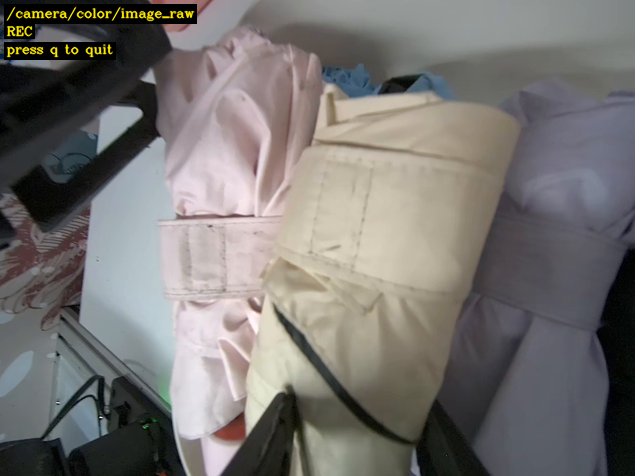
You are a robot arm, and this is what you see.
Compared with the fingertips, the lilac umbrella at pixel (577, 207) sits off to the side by 7cm right.
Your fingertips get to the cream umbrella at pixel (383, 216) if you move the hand 1cm right, 6cm up and 0cm forward.
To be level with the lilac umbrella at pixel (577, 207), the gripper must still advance 2cm.
